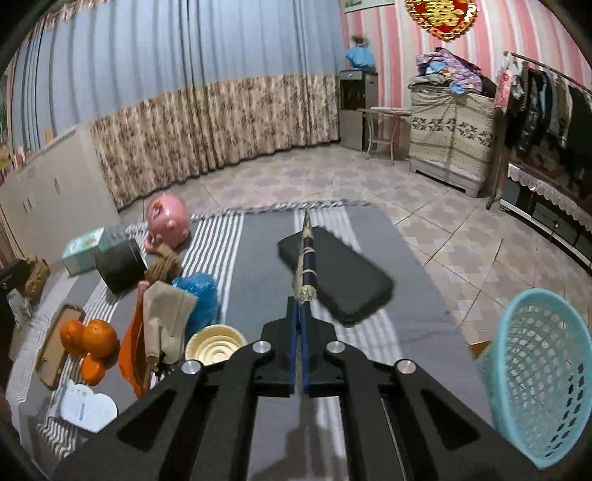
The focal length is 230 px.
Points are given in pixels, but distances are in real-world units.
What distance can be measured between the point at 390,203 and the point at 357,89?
5.501ft

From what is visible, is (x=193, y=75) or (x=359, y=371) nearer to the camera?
(x=359, y=371)

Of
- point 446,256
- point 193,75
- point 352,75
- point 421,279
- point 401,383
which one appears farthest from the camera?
point 352,75

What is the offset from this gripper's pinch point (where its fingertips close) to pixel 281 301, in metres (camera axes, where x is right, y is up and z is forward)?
(-0.018, -0.030, 0.121)

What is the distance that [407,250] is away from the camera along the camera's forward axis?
12.07 inches

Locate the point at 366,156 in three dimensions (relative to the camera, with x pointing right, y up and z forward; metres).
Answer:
(0.759, 0.950, 2.302)

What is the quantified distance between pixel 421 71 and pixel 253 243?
2.18 meters

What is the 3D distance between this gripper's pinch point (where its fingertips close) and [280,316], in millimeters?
115

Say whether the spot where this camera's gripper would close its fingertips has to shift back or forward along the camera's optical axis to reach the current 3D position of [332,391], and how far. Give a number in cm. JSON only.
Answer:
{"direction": "back", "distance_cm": 6.5}

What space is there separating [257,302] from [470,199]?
192.0cm

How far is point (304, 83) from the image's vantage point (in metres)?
2.19

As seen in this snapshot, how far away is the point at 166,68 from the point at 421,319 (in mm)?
2445

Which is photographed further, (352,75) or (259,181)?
(352,75)

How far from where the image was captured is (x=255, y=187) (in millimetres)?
1763

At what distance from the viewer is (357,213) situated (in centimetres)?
38.3

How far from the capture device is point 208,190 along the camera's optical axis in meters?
1.84

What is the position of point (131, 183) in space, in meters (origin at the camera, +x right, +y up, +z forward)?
(-1.610, 0.575, 1.735)

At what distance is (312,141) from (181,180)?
1.63 m

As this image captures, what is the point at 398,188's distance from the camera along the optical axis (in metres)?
1.59

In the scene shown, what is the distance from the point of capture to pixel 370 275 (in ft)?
0.82

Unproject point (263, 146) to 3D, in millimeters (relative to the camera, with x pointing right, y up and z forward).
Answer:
(-376, 1098, 2418)

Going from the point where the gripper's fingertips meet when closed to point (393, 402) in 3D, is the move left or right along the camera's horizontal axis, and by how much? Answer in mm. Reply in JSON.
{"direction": "right", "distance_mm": 31}

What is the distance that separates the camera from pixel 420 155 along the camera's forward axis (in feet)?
5.68

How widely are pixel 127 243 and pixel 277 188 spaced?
149.6 cm

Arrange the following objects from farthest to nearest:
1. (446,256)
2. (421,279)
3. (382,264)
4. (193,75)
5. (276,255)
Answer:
(193,75) → (446,256) → (276,255) → (382,264) → (421,279)

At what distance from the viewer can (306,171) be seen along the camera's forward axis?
6.530 feet

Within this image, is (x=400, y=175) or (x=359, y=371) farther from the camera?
(x=400, y=175)
